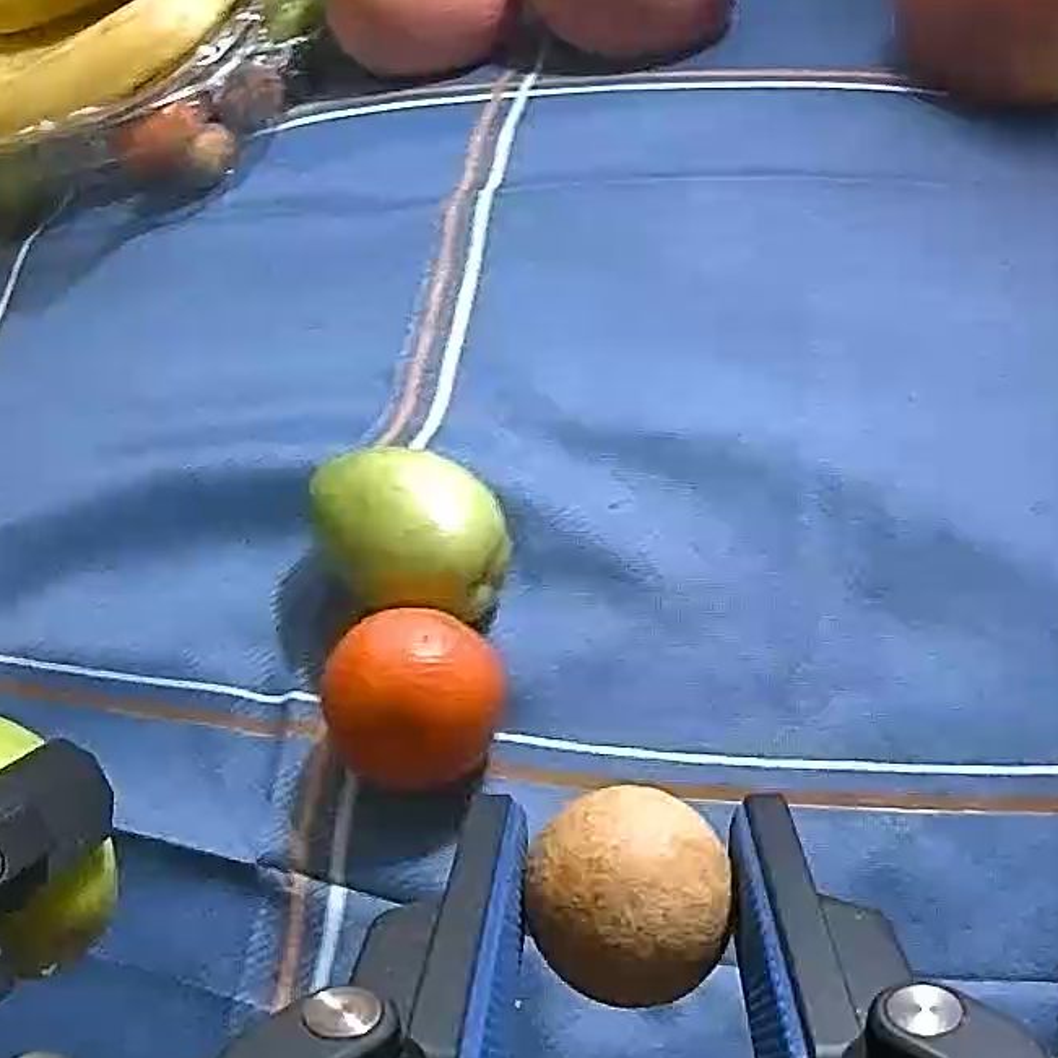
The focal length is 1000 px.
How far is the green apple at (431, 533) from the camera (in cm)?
23.2
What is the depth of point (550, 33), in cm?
33.6
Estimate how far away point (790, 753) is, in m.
0.210
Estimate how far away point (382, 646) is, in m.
0.200
